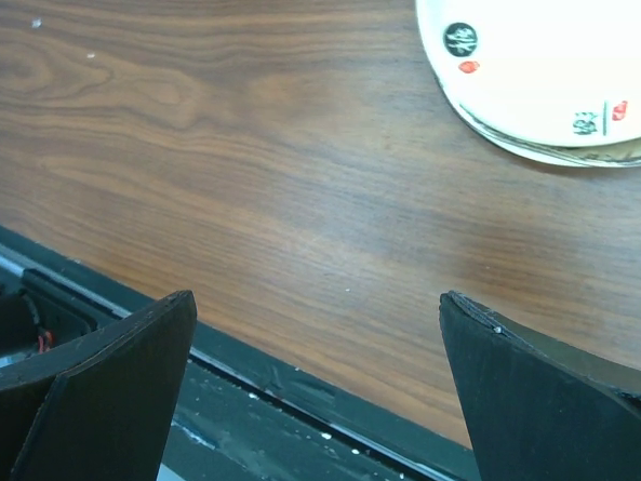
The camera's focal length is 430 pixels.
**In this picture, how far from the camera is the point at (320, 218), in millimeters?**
290 mm

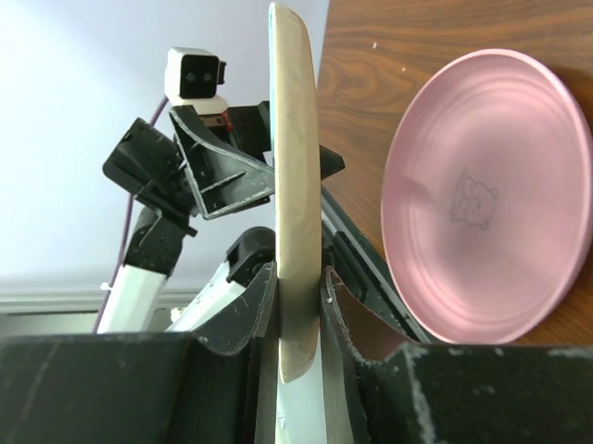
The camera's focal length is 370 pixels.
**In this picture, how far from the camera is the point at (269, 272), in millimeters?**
131 mm

